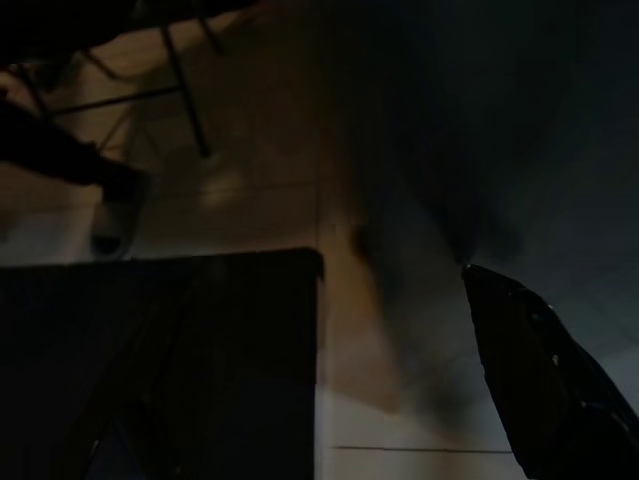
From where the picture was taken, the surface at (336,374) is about 746 mm away.
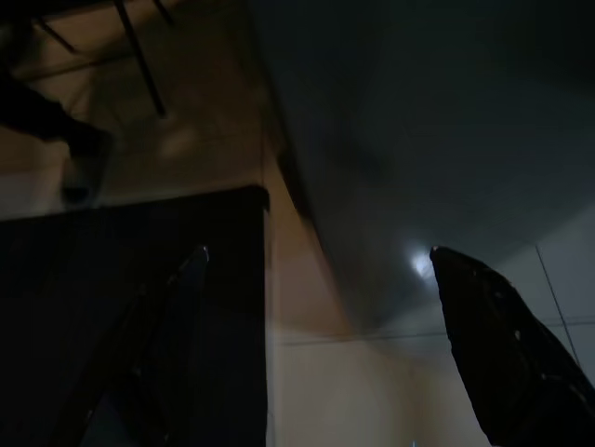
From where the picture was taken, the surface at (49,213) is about 1046 mm away.
